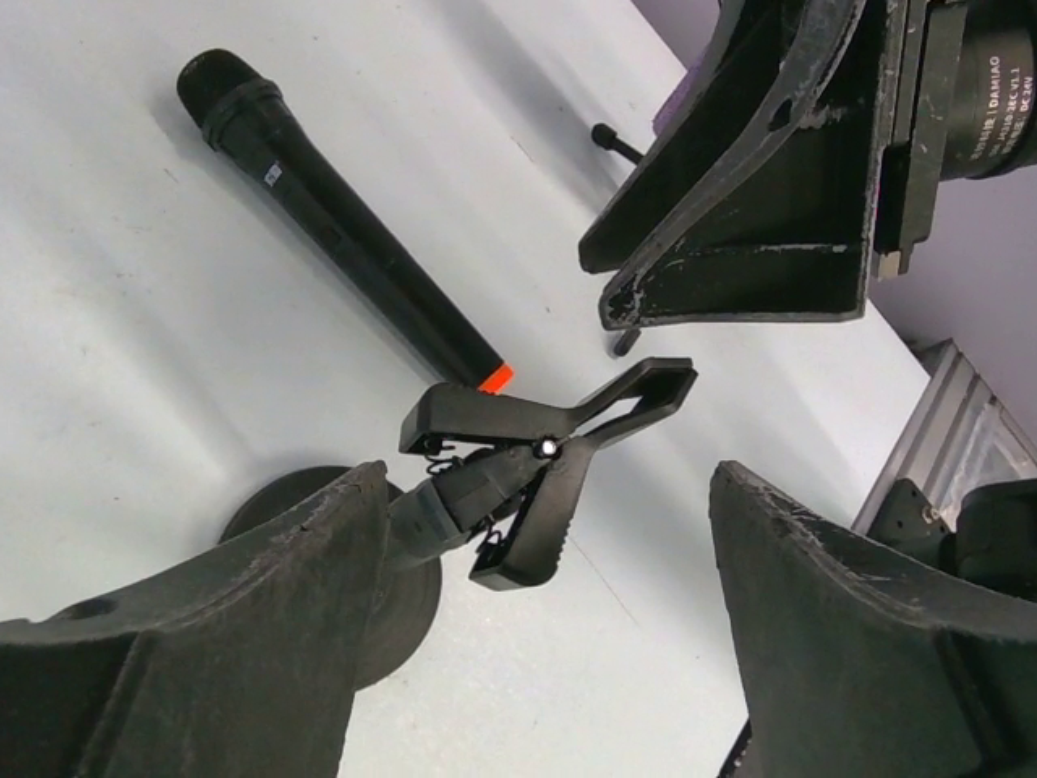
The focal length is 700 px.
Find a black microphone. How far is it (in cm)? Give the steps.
Pixel: (234, 101)
Edges: (190, 62), (507, 382)
Size in the image = √((507 - 190)² + (382 - 62)²) = 450 px
Real size ≈ 24.0 cm
Depth = focal length · real size / size in the image = 700 · 24.0 / 450 = 37.3 cm
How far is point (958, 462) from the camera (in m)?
0.650
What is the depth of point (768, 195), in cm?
20.4
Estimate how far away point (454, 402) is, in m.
0.166
